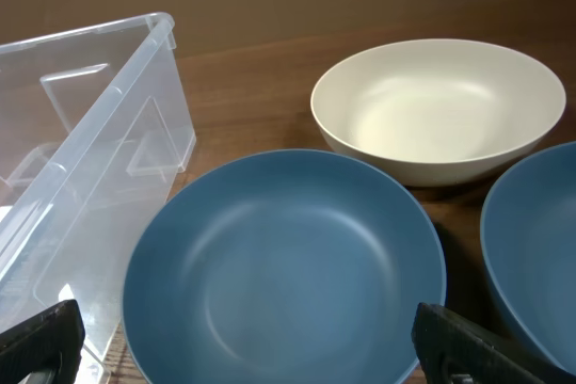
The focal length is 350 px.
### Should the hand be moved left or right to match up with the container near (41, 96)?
left

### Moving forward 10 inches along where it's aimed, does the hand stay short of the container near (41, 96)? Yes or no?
yes

